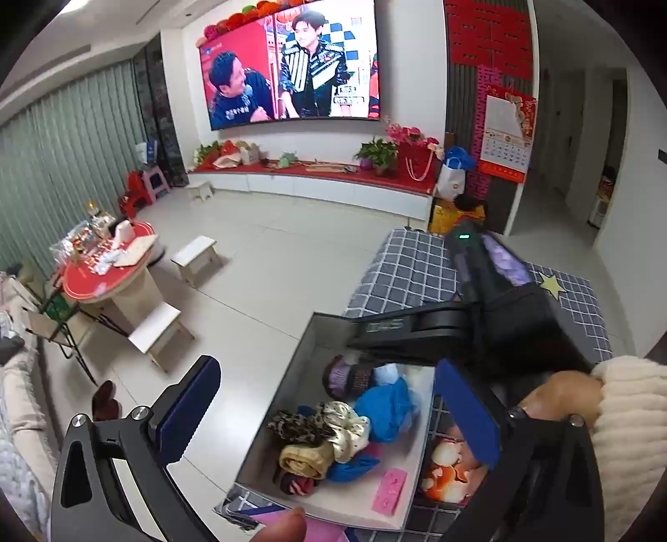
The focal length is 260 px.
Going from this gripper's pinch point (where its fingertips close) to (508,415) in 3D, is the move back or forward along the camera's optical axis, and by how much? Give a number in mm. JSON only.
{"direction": "back", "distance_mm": 68}

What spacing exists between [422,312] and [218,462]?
101.1cm

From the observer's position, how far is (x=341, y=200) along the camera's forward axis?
196.5 cm

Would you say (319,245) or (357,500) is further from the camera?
(319,245)

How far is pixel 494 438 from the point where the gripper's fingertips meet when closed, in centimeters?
9.1

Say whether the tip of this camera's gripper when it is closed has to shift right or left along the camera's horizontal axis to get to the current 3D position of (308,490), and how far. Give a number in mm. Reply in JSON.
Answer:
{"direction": "left", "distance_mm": 27}

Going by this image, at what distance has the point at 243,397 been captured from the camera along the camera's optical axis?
0.95 metres

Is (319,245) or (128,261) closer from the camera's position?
(128,261)

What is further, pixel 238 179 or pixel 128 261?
pixel 238 179

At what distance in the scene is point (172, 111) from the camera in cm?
211.4

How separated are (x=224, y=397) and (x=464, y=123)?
2224mm

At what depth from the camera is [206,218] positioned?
2178mm

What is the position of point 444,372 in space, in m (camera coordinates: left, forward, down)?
(-0.053, 0.104, 0.040)

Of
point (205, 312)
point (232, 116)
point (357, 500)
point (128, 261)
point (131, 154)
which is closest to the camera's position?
point (357, 500)

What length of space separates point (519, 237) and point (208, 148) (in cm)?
327.3

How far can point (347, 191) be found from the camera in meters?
1.89

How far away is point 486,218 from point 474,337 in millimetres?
2077

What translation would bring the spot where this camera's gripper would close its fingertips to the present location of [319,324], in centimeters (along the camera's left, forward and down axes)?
(1.4, 29.5, 3.1)

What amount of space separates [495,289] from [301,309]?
4.011 ft

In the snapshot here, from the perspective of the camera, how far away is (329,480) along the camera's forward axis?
0.971 ft

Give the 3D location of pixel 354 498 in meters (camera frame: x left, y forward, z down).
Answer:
(-0.039, 0.273, 0.309)

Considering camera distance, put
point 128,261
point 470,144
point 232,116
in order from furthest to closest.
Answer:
point 232,116
point 470,144
point 128,261

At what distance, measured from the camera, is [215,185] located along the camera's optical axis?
2554 millimetres

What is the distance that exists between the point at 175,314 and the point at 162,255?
1034 mm

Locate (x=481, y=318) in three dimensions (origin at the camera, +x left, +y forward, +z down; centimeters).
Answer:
(-6.9, 9.9, 1.5)

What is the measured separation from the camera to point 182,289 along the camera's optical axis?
145.8 centimetres

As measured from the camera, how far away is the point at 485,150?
143.1 centimetres
